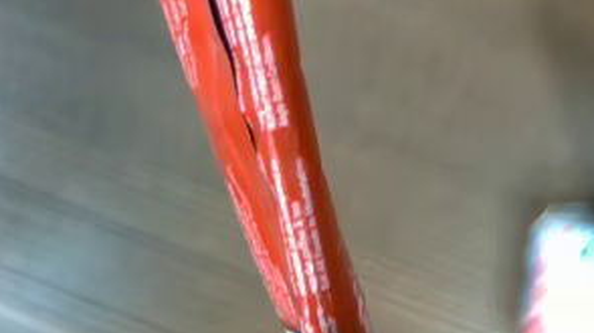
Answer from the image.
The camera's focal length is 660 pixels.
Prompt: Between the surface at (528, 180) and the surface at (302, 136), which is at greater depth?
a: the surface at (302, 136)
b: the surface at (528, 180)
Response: b

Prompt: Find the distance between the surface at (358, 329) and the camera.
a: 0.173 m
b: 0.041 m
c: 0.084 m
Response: c

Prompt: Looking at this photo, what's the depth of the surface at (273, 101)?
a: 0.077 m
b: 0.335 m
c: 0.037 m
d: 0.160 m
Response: a

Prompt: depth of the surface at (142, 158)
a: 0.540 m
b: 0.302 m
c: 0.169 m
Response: b

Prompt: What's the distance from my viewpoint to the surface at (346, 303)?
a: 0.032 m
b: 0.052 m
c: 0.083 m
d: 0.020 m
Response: c

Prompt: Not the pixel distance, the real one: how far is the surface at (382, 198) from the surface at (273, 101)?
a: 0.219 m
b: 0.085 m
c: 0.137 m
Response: a

